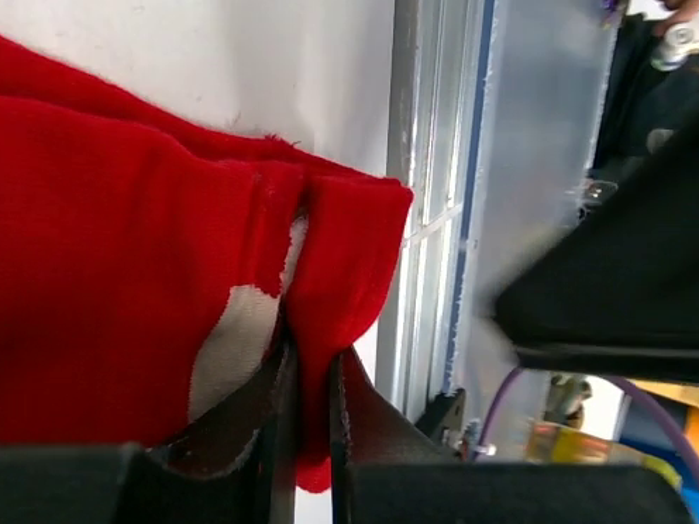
**Question:** Depth of the tabletop near (243,28) from the viewer? Reply in plain English.
**Answer:** Roughly 11.8 cm.

**Question:** Estimate how far from the lens the spot at (495,412) is. Reply in plain English.
**Answer:** Somewhere near 39.6 cm.

**Question:** Need the farther of the spot at (172,93) and the red socks near (75,268) from the camera. Reply in plain English.
**Answer:** The spot at (172,93) is farther.

**Question:** Judge whether the spot at (274,158) lies more than 30 cm away from the camera. Return a boolean.
**Answer:** False

**Question:** Nearer to camera: the spot at (319,50), or the spot at (37,350)? Reply in plain English.
**Answer:** It looks like the spot at (37,350) is nearer.

**Question:** Depth of the spot at (100,361) from the viewer? Reply in plain English.
**Answer:** About 8.9 cm from the camera.

**Question:** depth of the spot at (258,393)
Reply in plain English.
**Answer:** About 10.0 cm.

